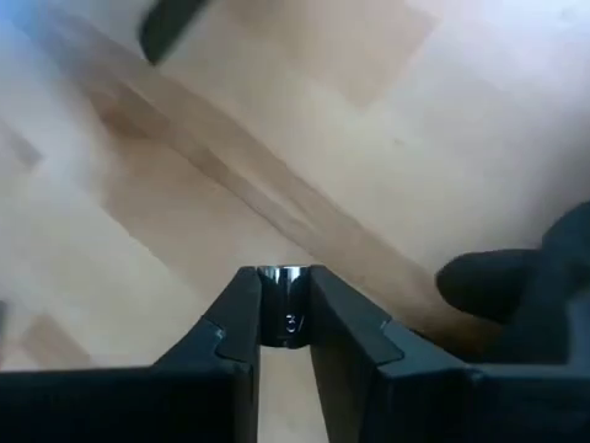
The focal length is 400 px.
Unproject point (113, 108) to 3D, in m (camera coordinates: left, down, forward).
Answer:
(0.071, -0.044, 0.152)

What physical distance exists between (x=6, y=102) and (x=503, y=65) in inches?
7.53

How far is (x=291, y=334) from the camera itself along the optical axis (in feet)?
0.31

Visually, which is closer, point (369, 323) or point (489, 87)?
point (369, 323)

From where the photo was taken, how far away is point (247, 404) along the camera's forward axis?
0.06m

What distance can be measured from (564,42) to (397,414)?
0.14 meters

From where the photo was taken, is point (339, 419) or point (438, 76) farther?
point (438, 76)

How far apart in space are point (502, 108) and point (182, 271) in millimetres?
122

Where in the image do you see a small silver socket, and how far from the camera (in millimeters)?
(282, 309), 94 millimeters

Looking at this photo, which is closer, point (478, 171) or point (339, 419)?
point (339, 419)

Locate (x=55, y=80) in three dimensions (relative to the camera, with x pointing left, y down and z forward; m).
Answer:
(0.098, -0.058, 0.157)

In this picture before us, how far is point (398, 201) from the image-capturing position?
0.448 ft

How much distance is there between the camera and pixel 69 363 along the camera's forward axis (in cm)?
14.3

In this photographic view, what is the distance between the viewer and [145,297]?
0.14 m

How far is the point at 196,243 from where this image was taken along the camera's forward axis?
0.14 meters

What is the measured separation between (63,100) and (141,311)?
0.09 m

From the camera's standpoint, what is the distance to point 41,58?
15.9 cm

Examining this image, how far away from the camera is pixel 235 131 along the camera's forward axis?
0.479 feet
